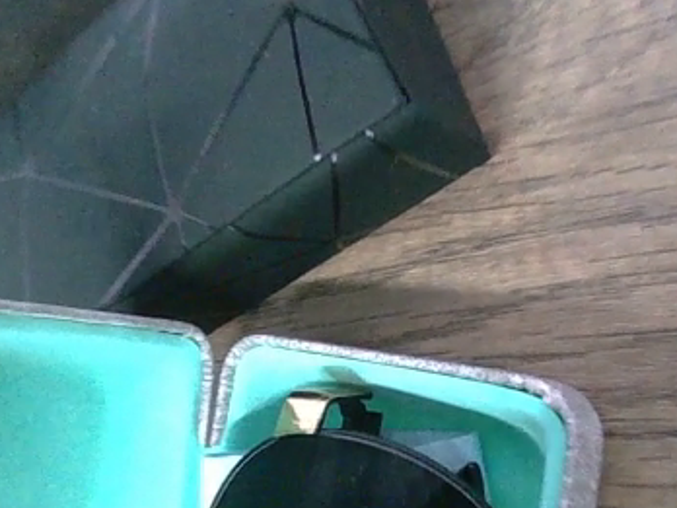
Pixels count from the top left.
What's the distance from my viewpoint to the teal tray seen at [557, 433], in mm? 101 millimetres
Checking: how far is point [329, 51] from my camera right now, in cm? 11.1 centimetres
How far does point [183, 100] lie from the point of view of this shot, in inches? 4.9 inches
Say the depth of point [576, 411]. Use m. 0.103 metres
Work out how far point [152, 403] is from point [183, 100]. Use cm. 5.0 centimetres
